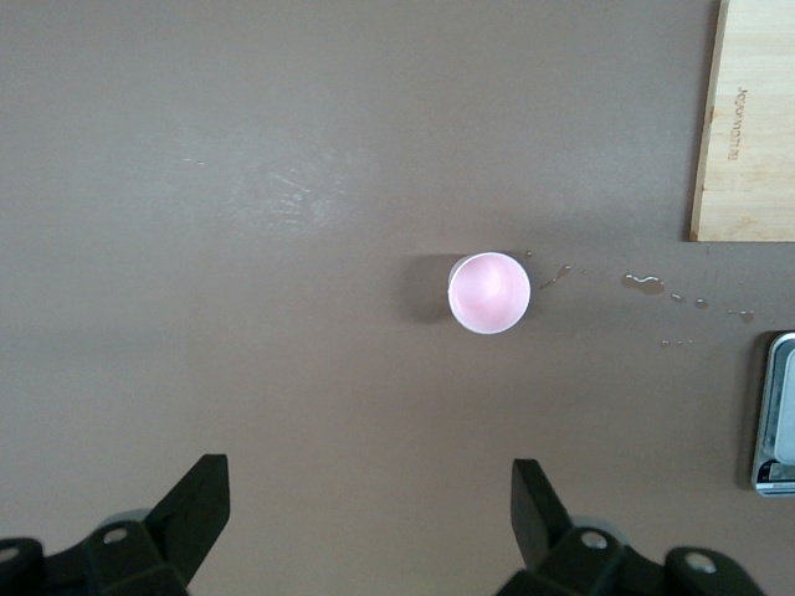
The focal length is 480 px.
Operator: From the wrist camera, does the pink cup located at <490, 284> show up left or right of the gripper? Format: JSON
Robot: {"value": "right"}
Operator: From the fingertips, how far forward (along the gripper axis) is the pink cup located at <490, 284> in centimetres? No need to be exact. Format: JSON
Robot: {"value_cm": 36}
